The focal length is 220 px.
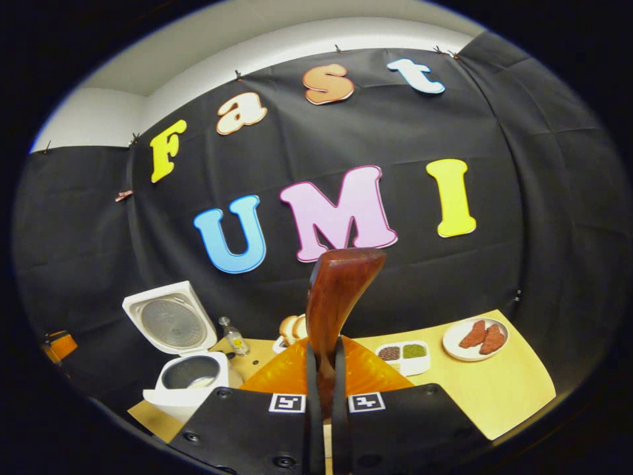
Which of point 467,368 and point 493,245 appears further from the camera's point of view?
point 493,245

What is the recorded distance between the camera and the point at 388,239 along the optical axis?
70.1cm

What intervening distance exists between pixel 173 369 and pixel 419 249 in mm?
948

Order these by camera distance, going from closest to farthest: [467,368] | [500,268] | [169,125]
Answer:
[467,368], [500,268], [169,125]

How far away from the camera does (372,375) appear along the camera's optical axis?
8.0 centimetres

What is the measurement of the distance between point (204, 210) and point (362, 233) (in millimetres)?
655

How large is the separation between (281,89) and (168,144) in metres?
0.627

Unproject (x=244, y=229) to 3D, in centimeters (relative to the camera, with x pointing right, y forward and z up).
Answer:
(-28.8, 81.0, 3.5)

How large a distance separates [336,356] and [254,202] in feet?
2.535

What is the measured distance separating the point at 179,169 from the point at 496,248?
55.18 inches

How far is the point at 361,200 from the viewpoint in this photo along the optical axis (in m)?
0.704

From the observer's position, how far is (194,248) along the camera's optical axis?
81.1 centimetres

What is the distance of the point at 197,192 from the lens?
2.620 feet

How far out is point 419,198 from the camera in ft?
2.154

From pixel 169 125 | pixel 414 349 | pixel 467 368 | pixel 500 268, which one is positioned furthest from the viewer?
pixel 169 125

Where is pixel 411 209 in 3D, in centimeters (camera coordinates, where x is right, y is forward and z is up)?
(32.5, 66.8, 11.1)

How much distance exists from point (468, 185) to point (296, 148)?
0.657 m

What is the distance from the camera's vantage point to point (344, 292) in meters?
0.093

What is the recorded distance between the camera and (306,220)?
0.760 meters

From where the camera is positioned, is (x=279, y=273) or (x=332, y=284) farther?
(x=279, y=273)

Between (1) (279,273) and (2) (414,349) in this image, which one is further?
(1) (279,273)

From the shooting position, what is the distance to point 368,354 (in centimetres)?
10.1

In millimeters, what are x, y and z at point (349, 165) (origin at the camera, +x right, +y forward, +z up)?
(114, 696, 284)
